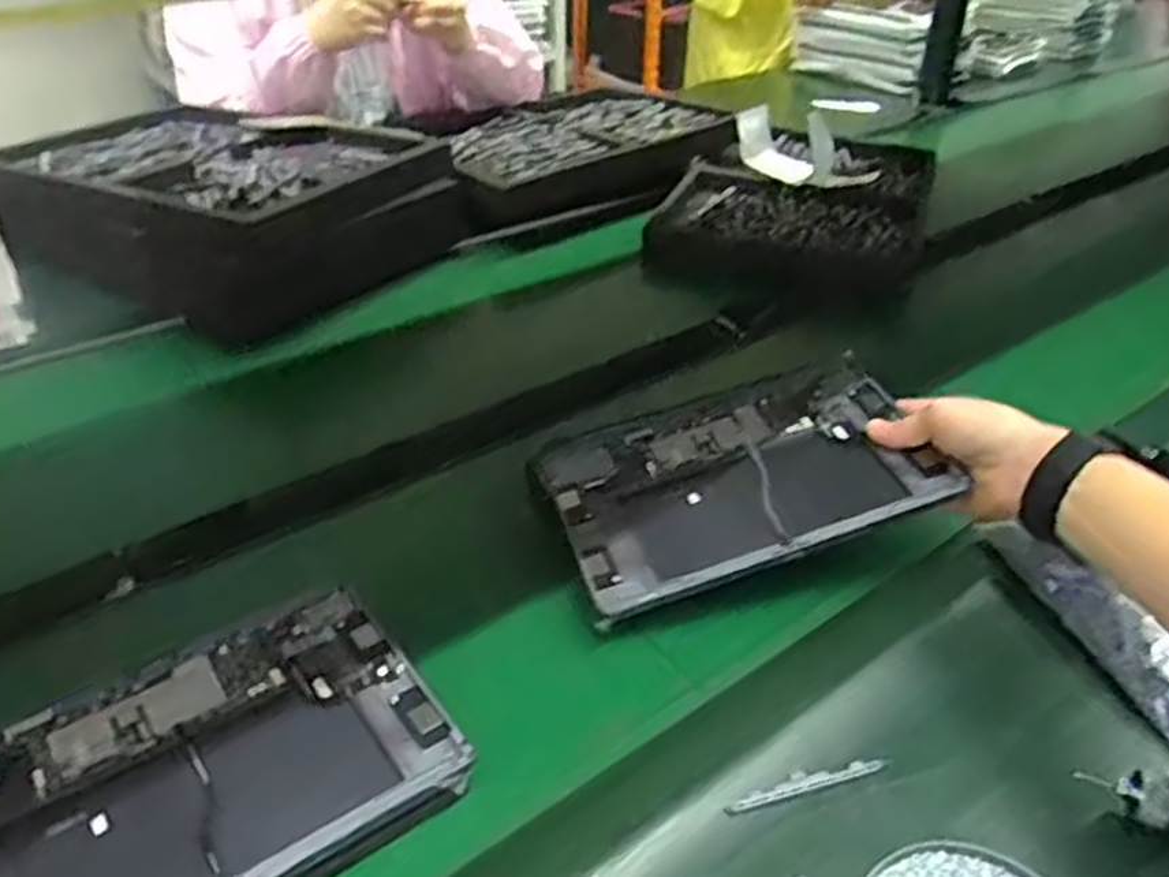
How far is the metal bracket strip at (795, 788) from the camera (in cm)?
50.6
